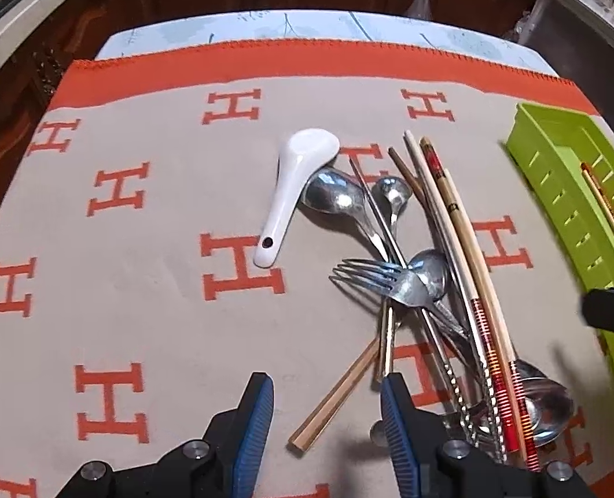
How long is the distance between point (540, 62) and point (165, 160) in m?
0.57

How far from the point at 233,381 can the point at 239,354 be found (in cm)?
1.5

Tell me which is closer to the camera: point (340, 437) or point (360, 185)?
point (340, 437)

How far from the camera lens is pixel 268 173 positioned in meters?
0.24

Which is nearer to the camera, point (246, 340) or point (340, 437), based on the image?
point (340, 437)

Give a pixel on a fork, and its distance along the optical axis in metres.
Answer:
(371, 278), 0.199 metres

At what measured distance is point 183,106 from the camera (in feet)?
0.92

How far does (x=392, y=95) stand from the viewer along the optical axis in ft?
1.00

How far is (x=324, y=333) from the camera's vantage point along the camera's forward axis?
18.9cm

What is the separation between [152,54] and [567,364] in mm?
479

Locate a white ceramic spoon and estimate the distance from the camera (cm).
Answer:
[293, 182], 22.3 cm

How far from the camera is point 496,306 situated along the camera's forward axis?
187mm

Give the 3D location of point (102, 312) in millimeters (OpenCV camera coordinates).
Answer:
(-124, 35, 187)

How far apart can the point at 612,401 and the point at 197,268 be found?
30.3 cm

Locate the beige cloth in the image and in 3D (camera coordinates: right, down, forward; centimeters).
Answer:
[152, 326], at (-8.8, 4.2, 18.5)

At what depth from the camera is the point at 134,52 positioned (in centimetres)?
35.2

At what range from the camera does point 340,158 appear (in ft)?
0.84

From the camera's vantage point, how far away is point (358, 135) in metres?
0.27

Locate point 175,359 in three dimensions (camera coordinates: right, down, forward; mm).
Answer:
(-72, 58, 177)

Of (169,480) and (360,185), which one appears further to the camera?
(360,185)
